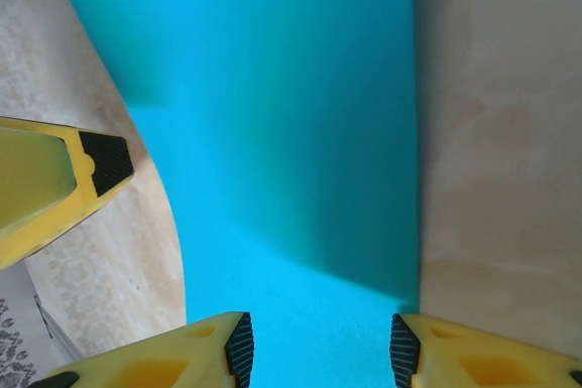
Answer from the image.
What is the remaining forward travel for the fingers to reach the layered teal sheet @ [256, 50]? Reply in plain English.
In the pointing direction, the distance still to close between the jaws and the layered teal sheet @ [256, 50] is 2.9 cm.
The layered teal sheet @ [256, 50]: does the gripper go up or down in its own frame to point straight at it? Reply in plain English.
In the end effector's frame, the vertical direction toward the layered teal sheet @ [256, 50] is up.
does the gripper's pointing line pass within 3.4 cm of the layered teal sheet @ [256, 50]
no
